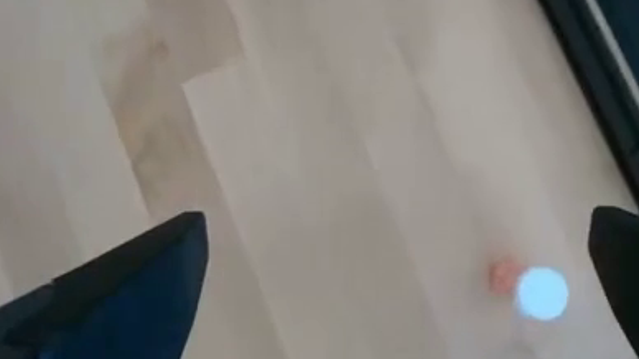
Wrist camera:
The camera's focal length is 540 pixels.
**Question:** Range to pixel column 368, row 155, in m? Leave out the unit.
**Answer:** 0.343

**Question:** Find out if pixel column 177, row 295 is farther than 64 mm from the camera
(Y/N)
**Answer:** Y

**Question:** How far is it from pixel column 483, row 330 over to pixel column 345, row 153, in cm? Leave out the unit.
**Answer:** 13.9

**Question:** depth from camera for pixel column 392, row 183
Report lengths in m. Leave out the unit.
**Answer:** 0.341

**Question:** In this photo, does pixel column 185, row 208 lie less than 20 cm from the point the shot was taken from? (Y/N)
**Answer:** N

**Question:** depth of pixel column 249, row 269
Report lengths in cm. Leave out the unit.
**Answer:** 34.3

